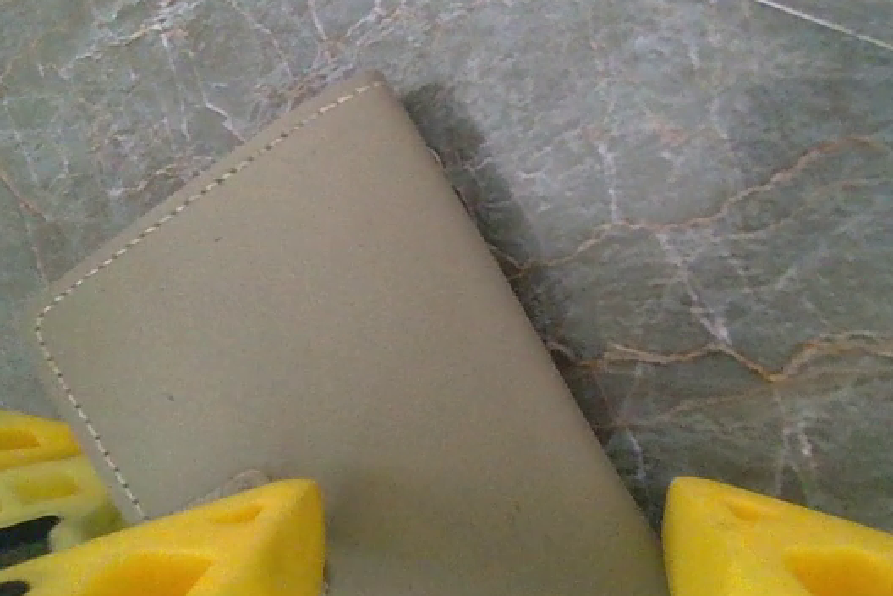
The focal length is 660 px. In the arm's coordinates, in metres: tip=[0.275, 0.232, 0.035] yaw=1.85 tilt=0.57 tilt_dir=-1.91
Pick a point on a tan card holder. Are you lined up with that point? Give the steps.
Tan card holder: pixel (334, 402)
Going straight down, the gripper lands at: (494, 508)
Error right in the picture ≈ -0.023 m
Error up in the picture ≈ 0.014 m
Picture right, in the arm's axes = (cos(yaw), sin(yaw)) = (cos(1.85), sin(1.85)) = (-0.276, 0.961)
Picture up, in the arm's axes = (-sin(yaw), cos(yaw)) = (-0.961, -0.276)
Move = error right * picture right + error up * picture up = -0.023 * (-0.276, 0.961) + 0.014 * (-0.961, -0.276) = (-0.007, -0.026) m
Target = tip + move = (0.275, 0.232) + (-0.007, -0.026) = (0.268, 0.206) m
Length of the move = sqrt((-0.007)^2 + (-0.026)^2) = 0.027 m
Lined up (within 0.02 m)? 0.027 >= 0.02, so no
